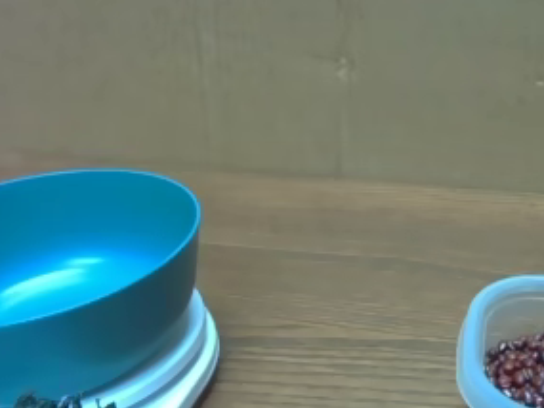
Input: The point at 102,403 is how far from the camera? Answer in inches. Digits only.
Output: 12.7
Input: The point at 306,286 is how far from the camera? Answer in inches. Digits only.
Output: 18.3
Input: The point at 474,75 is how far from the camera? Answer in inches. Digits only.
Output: 21.9
